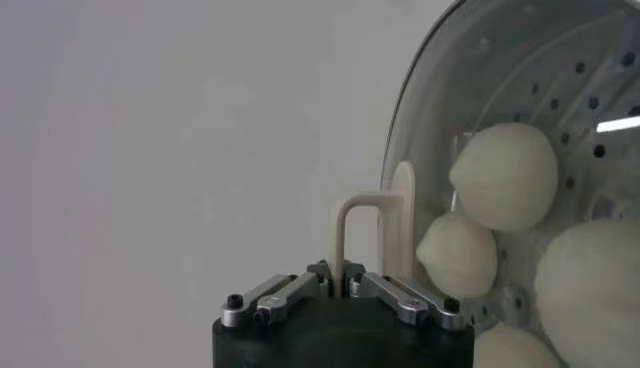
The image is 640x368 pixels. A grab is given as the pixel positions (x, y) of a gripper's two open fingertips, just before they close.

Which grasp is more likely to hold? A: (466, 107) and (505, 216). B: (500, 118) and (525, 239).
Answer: B

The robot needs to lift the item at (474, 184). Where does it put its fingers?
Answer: [[489, 118], [534, 240]]

